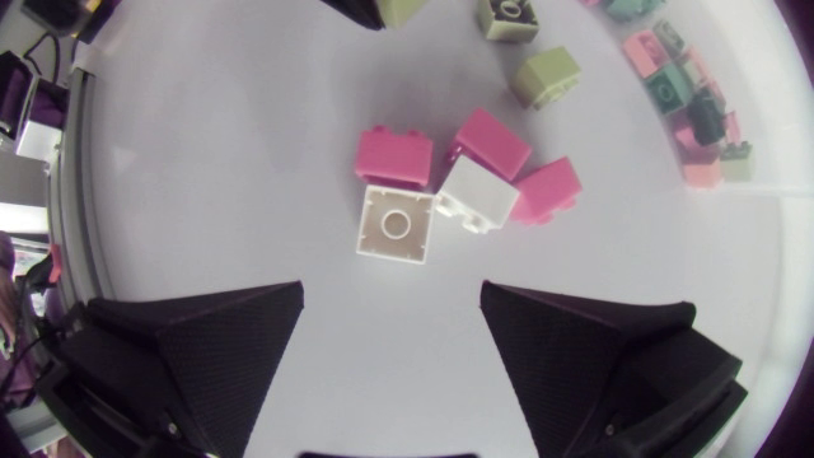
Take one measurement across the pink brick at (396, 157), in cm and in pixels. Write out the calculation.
Actual size ~ 3.2 cm
Edge pixels: (357, 152), (430, 163)
Size in the image = sqrt((430 - 357)**2 + (163 - 152)**2) = 74 px
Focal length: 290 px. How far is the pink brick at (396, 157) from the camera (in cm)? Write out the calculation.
Depth = focal length * actual size / size in the image = 290 * 3.2 / 74 = 12.5 cm
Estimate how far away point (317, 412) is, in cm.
14.8
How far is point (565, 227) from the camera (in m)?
0.149
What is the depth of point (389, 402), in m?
0.147
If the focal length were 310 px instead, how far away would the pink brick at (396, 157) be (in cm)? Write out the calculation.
Depth = focal length * actual size / size in the image = 310 * 3.2 / 74 = 13.4 cm
